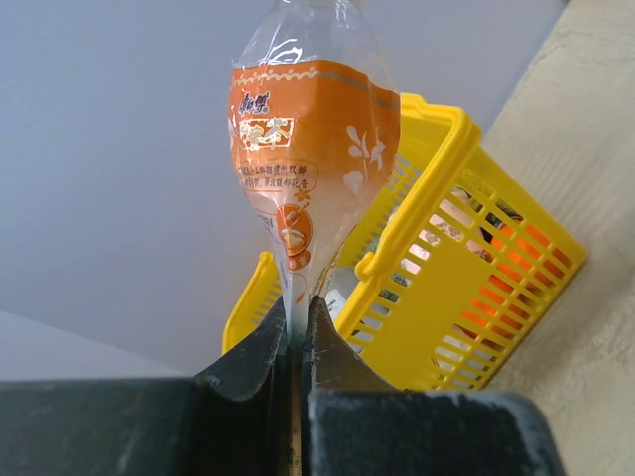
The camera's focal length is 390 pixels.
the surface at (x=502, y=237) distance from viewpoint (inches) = 14.3
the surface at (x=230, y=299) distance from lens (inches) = 26.8
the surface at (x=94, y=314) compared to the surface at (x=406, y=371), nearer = surface at (x=406, y=371)
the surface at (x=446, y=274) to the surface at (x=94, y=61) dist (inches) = 21.0
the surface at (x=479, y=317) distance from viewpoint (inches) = 15.8
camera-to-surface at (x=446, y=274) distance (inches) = 14.3
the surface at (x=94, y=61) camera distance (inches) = 20.5
